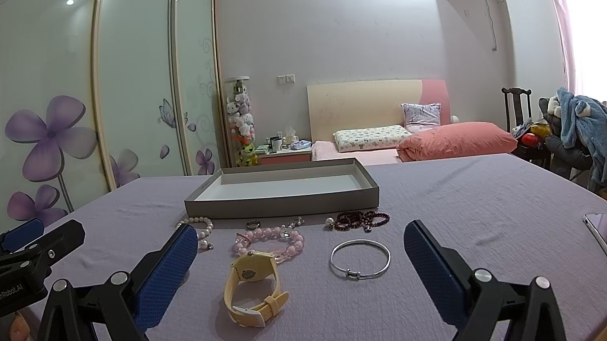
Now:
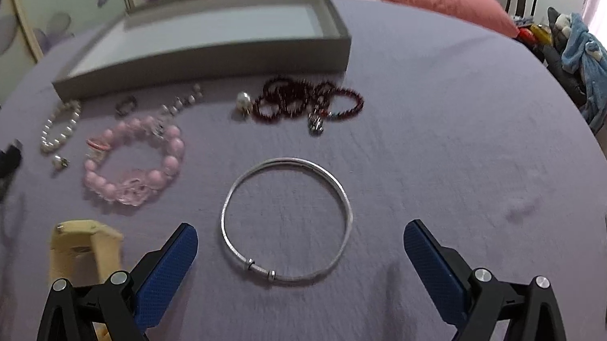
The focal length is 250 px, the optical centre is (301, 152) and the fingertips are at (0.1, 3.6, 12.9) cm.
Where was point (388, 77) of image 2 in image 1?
[402, 205]
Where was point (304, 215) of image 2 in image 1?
[368, 258]
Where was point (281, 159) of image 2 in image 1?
[354, 240]
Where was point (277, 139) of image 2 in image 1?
[349, 235]
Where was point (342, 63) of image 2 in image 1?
[376, 203]
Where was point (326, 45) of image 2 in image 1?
[367, 192]
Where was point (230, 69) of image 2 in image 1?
[317, 209]
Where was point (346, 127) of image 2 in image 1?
[382, 228]
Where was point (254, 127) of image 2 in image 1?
[337, 232]
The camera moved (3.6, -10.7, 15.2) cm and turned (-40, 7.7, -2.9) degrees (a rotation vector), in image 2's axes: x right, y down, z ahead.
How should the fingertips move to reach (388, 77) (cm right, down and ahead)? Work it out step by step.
Match in image 1: (402, 205)
Lens distortion: too large to triangulate
Estimated depth ≈ 20.8 cm
Right of the camera ≈ 7.9 cm
Down from the camera ≈ -6.7 cm
From the fingertips = (right, down, depth) - fingertips = (7.9, -6.7, 20.8) - (0.1, 3.6, 12.9) = (7.8, -10.3, 7.9) cm
Between the fingers? no
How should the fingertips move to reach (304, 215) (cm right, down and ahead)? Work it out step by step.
Match in image 1: (368, 258)
Lens distortion: too large to triangulate
Estimated depth ≈ 12.9 cm
Right of the camera = (x - centre x) · depth / focal length = (304 - 301) · 12.9 / 250 = 0.2 cm
Down from the camera = (y - centre y) · depth / focal length = (215 - 152) · 12.9 / 250 = 3.3 cm
From the fingertips = (right, down, depth) - fingertips = (0.2, 3.3, 12.9) - (0.1, 3.6, 12.9) = (0.1, -0.3, 0.0) cm
Between the fingers? yes
